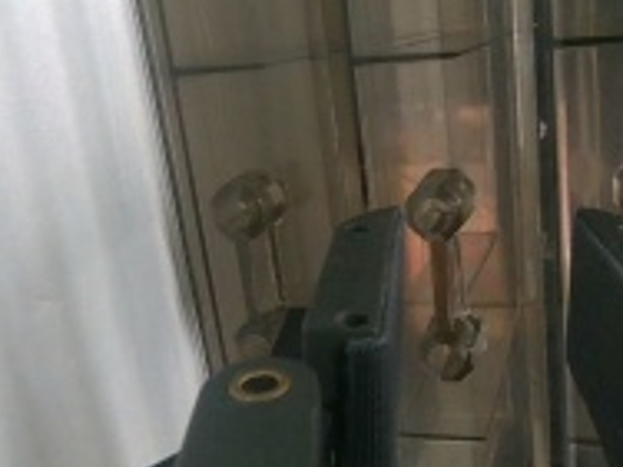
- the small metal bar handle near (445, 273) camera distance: 99 millimeters
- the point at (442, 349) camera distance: 103 millimeters
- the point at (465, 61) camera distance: 92 millimeters
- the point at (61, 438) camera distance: 116 millimeters
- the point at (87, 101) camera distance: 118 millimeters
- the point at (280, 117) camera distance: 103 millimeters
